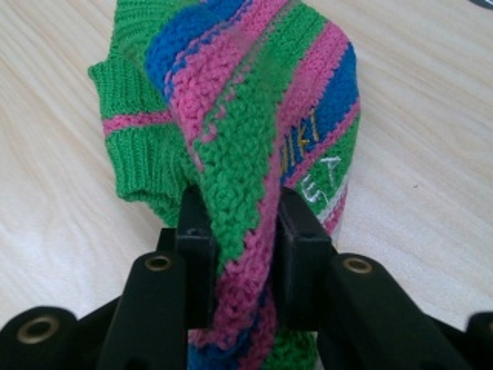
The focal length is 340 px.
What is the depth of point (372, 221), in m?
0.156
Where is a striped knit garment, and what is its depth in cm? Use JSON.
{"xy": [224, 77], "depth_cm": 8.5}
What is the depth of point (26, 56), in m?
0.208
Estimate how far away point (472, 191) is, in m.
0.154
